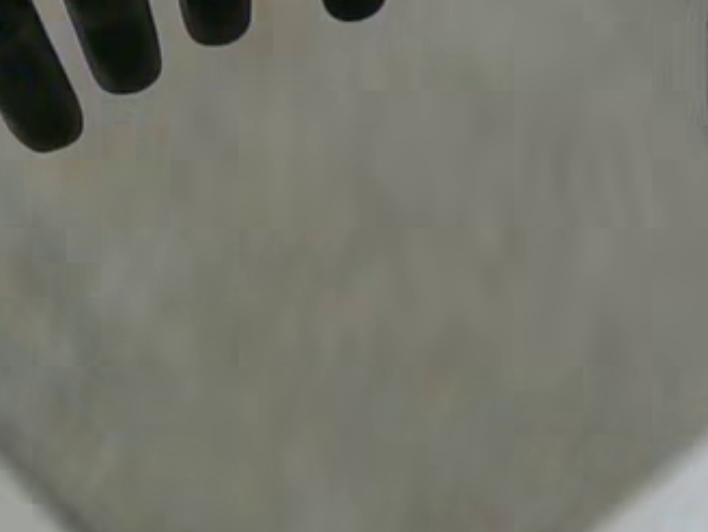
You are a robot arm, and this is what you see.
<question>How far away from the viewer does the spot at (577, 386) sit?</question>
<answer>~56.8 centimetres.</answer>
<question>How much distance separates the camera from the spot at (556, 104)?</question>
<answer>~55.9 centimetres.</answer>
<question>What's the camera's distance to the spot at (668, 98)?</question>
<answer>~56.2 centimetres.</answer>
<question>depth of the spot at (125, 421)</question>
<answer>~55.7 centimetres.</answer>
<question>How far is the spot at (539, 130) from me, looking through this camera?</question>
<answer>~56.0 centimetres.</answer>
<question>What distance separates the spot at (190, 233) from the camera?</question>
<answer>~55.4 centimetres.</answer>
